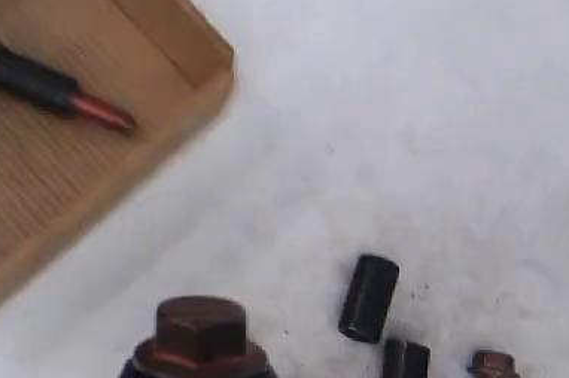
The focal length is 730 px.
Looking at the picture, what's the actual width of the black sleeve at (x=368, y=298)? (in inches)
0.7 inches
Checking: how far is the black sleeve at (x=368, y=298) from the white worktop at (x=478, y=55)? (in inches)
Roughly 5.3 inches in a straight line.
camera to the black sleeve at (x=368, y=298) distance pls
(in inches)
I'd estimate 11.9 inches.
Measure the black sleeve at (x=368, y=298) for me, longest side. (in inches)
I'd guess 1.4 inches.
